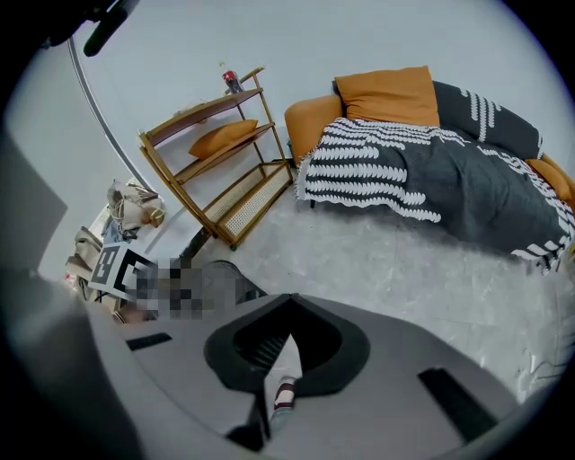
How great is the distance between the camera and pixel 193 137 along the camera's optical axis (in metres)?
0.622

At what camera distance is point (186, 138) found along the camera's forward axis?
59.1 centimetres

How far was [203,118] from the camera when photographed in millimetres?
557

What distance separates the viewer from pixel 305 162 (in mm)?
490

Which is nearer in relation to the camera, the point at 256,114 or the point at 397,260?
the point at 397,260

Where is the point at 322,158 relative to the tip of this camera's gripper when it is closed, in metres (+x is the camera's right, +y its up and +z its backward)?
(0.125, 0.318, -0.358)

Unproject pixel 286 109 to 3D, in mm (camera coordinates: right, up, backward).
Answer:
(-40, 946, -860)

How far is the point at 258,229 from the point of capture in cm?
81.8

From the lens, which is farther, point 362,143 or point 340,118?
point 340,118

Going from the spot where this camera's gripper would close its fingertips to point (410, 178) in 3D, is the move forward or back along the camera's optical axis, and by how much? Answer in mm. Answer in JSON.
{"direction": "forward", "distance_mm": 222}

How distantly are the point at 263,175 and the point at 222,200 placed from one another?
0.436 metres

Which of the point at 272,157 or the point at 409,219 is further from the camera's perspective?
the point at 272,157

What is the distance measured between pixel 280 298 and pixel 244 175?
107.7 cm

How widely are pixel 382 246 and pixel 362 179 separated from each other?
0.323 meters

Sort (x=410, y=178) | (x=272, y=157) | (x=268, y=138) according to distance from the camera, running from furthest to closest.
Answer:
(x=272, y=157)
(x=268, y=138)
(x=410, y=178)

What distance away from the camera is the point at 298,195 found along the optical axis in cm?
59.1

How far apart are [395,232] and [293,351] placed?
2.206ft

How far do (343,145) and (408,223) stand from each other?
506 millimetres

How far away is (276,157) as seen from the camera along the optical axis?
117.5 cm

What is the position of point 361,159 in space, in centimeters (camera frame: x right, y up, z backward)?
(23.2, 23.2, -39.0)

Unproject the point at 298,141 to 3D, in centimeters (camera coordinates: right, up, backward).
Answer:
(2.8, 32.8, -45.3)

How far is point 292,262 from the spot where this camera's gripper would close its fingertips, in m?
0.520

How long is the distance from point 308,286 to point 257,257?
12.04 inches

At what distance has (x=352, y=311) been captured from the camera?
7.5 cm

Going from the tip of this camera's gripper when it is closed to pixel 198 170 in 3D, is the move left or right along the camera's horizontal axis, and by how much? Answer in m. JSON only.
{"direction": "left", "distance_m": 0.371}

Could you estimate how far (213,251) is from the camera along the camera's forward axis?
0.806m

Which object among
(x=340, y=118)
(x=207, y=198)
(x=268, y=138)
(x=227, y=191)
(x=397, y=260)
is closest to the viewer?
(x=397, y=260)
